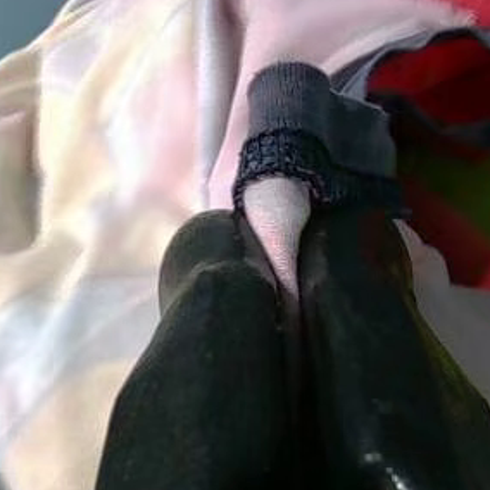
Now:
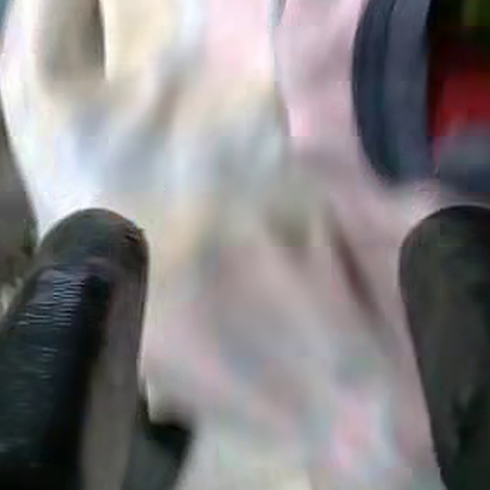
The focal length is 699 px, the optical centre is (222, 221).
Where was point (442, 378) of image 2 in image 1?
on the gripper
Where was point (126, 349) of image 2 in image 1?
on the gripper
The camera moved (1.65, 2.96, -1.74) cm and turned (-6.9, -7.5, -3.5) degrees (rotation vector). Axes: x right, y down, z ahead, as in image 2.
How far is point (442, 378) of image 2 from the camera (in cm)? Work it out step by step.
In image 1: it moves with the camera, so can't triangulate
Depth ~ 8.6 cm
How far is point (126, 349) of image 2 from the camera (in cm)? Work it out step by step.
In image 1: it moves with the camera, so can't triangulate
Depth ~ 8.1 cm
